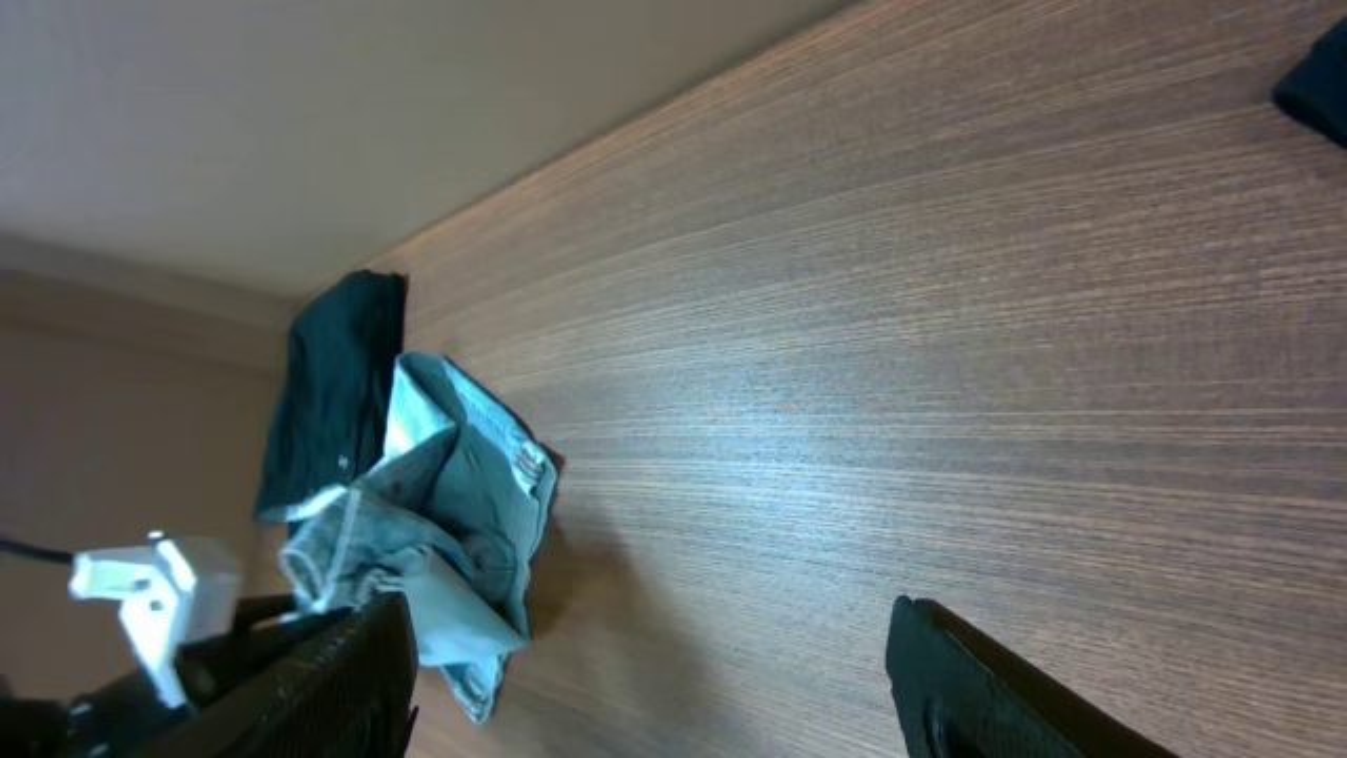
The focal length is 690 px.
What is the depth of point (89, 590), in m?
0.327
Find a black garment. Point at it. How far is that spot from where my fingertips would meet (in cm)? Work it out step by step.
Where the fingertips would meet: at (665, 627), depth ≈ 9.5 cm
Black garment: at (325, 441), depth ≈ 68.7 cm
Ahead = object depth - fingertip depth = 68.7 - 9.5 = 59.2 cm
Right of the fingertips ≈ -34.5 cm
Down from the fingertips ≈ 3.0 cm
Total distance = √(ahead² + right² + down²) = √(59.2² + (-34.5)² + 3.0²) = 68.6 cm
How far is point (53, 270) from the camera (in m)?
0.837
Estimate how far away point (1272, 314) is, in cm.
20.8
